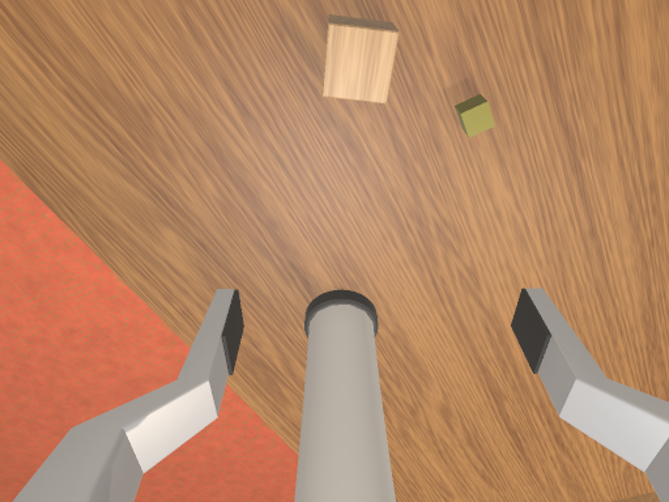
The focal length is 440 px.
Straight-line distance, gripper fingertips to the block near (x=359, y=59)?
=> Around 26.8 centimetres to the block near (x=359, y=59).
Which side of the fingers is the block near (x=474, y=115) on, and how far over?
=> It's 11.1 centimetres to the right.
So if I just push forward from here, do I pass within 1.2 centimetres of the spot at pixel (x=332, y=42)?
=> no
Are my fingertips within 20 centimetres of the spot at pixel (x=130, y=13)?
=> no
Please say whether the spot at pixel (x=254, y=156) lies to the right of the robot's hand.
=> no
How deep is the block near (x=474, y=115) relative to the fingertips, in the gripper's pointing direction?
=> Something like 29.6 centimetres.
